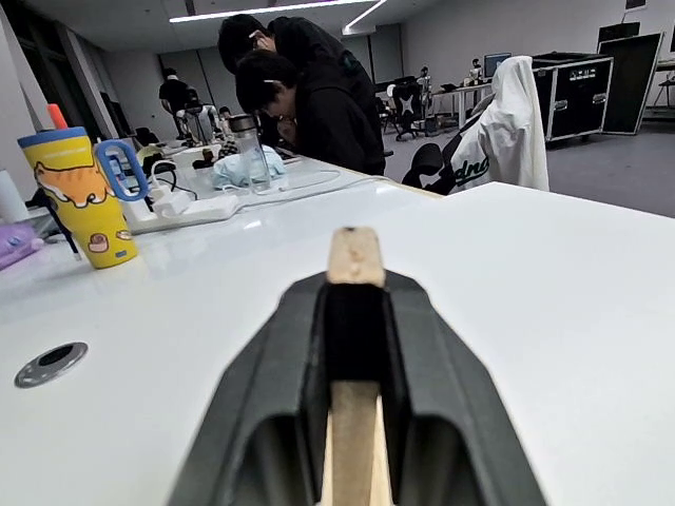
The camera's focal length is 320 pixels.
Tell me the distance from the viewpoint to the surface at x=624, y=449. A rough figure will do. Spell it out. Answer: fifteen centimetres
Please report the distance between the lens and the surface at x=359, y=188. A rough figure will do. Spell it out. Answer: sixty-six centimetres
Can you estimate how far the surface at x=566, y=316 is from the surface at x=140, y=263? A rough figure will do. Spell it out. Answer: forty-nine centimetres
Taking the surface at x=606, y=228 as the closer one, how much farther is the surface at x=140, y=263? A rough figure will do. Spell it out. Answer: nine centimetres
